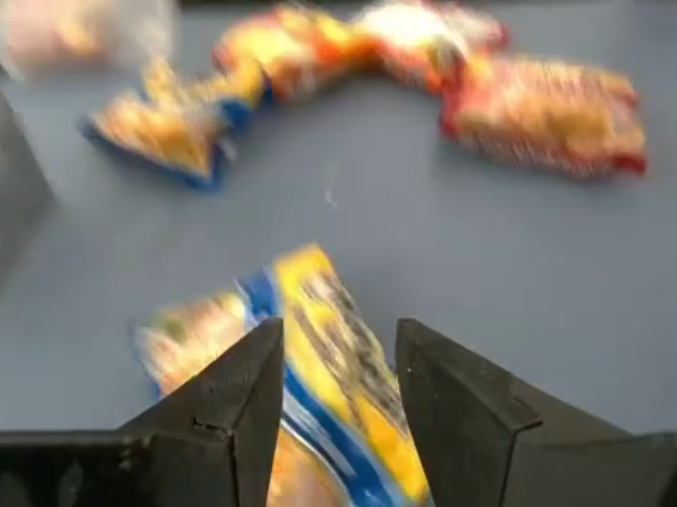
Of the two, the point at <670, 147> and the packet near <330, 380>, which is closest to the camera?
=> The packet near <330, 380>
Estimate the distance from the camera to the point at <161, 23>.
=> 0.443 metres
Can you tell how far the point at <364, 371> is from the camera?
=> 0.201 metres
